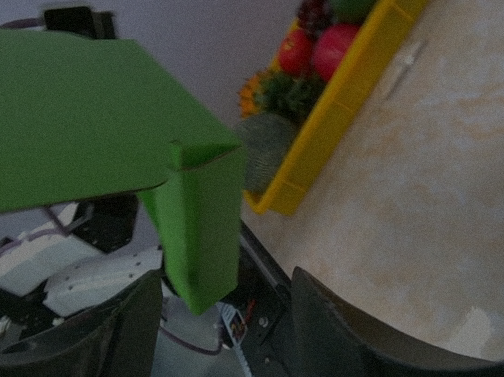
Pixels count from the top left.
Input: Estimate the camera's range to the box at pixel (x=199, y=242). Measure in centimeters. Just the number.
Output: 14.1
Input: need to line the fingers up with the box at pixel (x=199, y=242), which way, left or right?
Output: left
